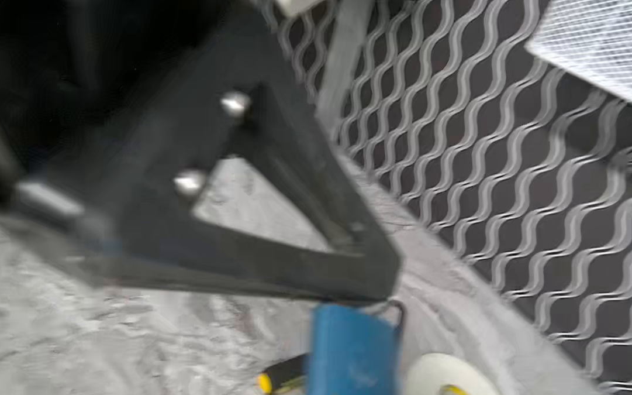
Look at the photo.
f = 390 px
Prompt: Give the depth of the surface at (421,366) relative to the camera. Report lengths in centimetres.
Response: 44.4 centimetres.

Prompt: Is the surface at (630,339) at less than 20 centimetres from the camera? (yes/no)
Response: No.

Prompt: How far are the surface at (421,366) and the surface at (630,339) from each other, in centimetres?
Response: 29.3 centimetres.

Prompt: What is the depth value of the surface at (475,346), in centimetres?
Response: 50.1 centimetres.

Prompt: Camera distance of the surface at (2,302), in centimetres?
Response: 39.1 centimetres.

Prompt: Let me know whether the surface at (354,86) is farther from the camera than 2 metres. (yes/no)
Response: No.

